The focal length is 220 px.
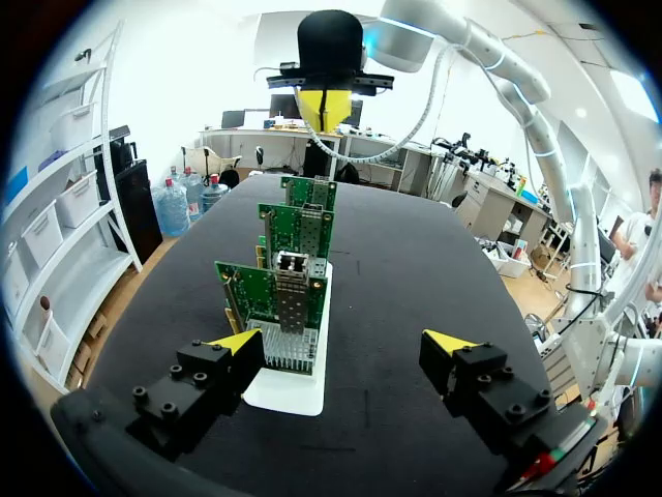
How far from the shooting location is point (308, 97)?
154mm

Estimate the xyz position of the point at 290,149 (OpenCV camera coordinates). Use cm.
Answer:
(-70.6, -142.8, 270.8)

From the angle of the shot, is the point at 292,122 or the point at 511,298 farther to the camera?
the point at 292,122

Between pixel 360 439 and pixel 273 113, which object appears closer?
pixel 360 439

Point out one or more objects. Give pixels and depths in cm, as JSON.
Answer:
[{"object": "metal network port", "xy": [292, 302], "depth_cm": 11.7}]

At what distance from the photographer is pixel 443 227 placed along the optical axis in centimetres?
54.7

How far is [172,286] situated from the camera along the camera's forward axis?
25.3 cm

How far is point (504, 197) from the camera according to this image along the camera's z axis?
4.994ft

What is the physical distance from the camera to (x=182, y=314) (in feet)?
0.735

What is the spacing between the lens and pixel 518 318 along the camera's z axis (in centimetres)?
30.6

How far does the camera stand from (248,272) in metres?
0.115

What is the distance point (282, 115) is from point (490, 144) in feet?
9.303

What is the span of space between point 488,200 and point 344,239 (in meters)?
1.776

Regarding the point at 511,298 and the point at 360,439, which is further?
the point at 511,298

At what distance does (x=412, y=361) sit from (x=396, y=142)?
2549mm

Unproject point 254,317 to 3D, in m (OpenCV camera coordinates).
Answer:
(-0.058, 0.043, 0.134)

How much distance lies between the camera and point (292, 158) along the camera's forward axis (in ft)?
9.133

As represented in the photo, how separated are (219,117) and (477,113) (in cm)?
354.3
